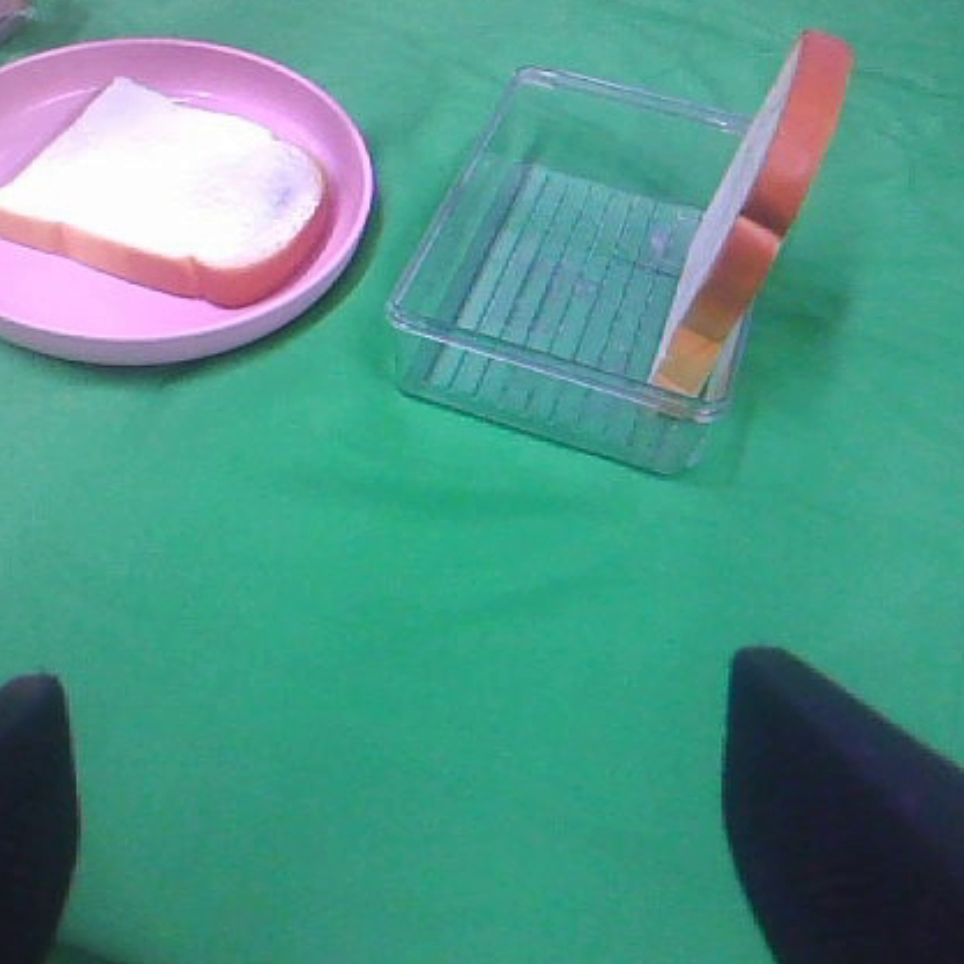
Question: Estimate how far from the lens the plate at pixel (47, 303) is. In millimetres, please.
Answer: 488 mm

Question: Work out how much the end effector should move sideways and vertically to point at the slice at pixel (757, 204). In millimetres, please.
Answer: right by 134 mm; up by 6 mm

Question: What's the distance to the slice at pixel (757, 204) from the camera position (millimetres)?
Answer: 398 mm

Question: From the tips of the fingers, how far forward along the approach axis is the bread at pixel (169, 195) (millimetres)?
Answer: 403 mm

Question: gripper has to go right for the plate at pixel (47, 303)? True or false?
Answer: false

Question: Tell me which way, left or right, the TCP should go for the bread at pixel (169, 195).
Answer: left

